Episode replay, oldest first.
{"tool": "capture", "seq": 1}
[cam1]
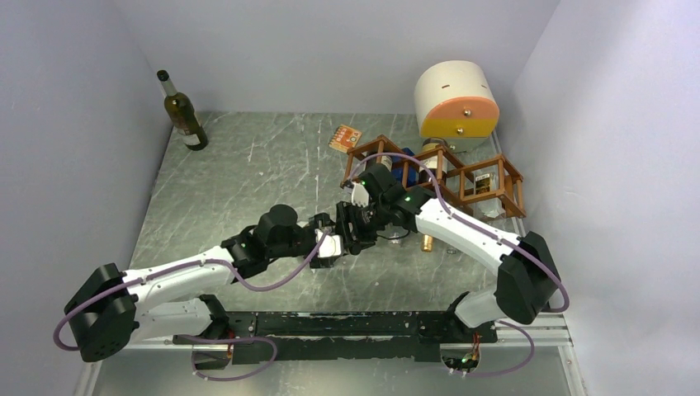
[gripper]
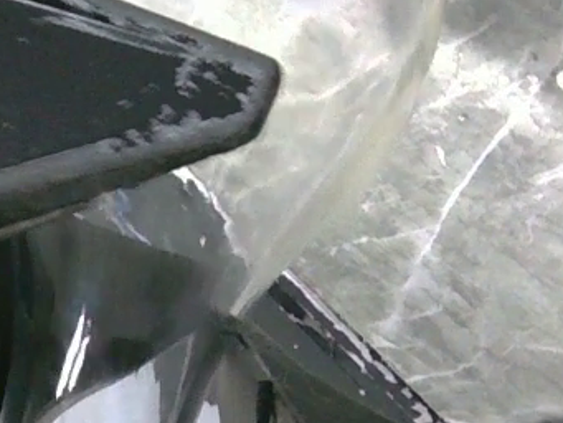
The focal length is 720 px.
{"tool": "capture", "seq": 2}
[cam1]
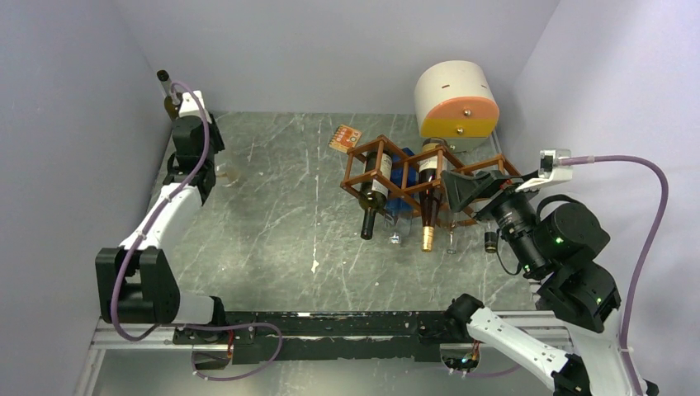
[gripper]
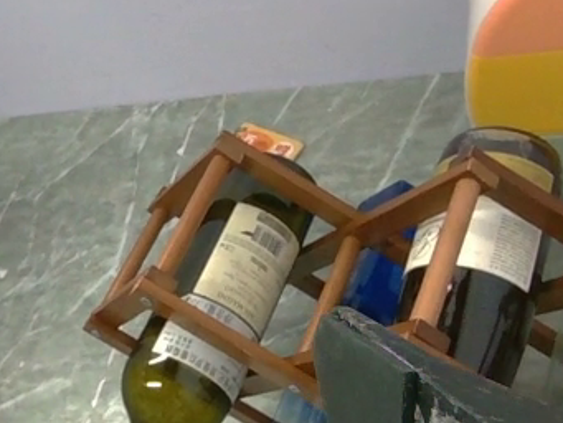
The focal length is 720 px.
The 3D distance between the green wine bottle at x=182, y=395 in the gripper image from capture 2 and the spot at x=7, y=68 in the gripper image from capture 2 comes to 25.4 inches.
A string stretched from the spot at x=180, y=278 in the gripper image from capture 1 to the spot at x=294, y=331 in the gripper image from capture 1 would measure 7.4 inches.
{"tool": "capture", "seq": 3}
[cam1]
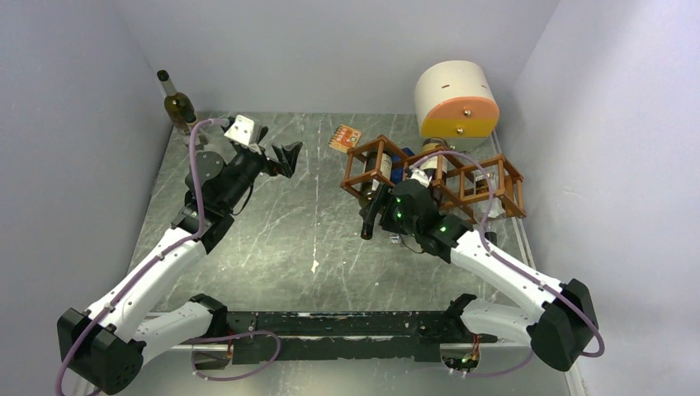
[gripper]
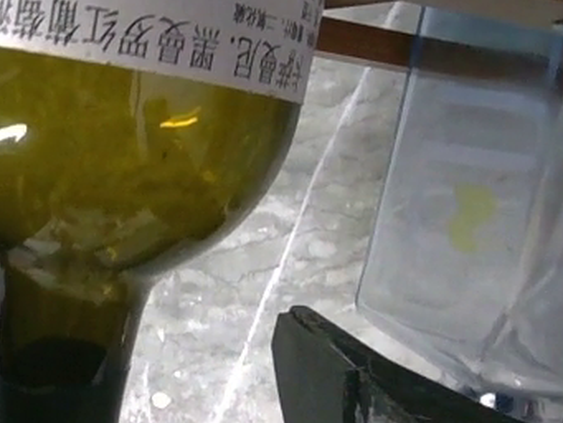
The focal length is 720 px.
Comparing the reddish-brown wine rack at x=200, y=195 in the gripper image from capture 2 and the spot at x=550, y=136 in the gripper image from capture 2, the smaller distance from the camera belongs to the reddish-brown wine rack at x=200, y=195 in the gripper image from capture 2.
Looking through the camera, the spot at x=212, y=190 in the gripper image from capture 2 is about 18.1 inches away.
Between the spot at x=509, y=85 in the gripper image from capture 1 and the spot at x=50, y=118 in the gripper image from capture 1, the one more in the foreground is the spot at x=50, y=118 in the gripper image from capture 1.
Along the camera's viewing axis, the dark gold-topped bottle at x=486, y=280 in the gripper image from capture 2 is 16.9 inches out.
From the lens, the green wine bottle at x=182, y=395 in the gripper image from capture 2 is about 17.1 inches away.
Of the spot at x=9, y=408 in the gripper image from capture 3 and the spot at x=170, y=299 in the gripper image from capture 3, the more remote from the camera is the spot at x=170, y=299 in the gripper image from capture 3.
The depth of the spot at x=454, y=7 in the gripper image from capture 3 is 4.0 inches.
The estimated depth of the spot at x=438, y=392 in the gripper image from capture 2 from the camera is 3.9 inches.
